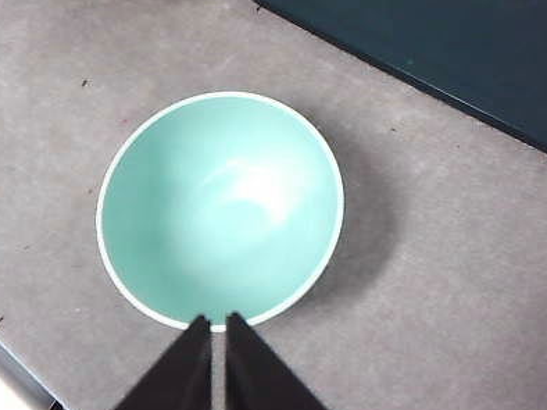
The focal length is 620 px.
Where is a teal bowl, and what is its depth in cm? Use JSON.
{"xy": [221, 206], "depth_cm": 34.7}
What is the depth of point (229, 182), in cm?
34.8
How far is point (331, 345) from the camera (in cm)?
31.4
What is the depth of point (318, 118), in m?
0.360
